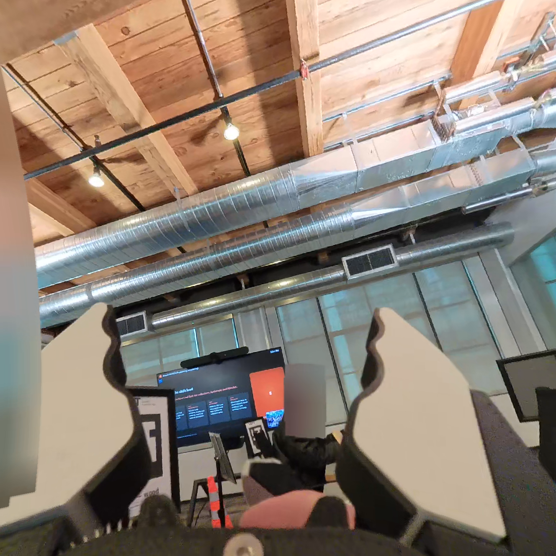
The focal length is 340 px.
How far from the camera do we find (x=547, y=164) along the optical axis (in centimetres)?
367.7

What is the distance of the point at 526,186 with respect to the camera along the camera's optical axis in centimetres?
394.5

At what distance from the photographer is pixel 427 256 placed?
4924 millimetres

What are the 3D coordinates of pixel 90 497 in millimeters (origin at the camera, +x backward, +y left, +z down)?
(-53, 35, 41)

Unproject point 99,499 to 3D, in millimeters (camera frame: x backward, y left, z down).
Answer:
(-55, 34, 42)

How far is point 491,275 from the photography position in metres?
5.326

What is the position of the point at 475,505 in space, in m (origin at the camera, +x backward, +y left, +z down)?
(-0.060, -0.035, 0.042)

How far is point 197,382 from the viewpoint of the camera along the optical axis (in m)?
4.164

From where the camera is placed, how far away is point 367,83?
3058mm

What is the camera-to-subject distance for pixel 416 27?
87.91 inches

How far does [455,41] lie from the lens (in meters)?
2.959

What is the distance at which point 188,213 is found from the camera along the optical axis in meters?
3.104
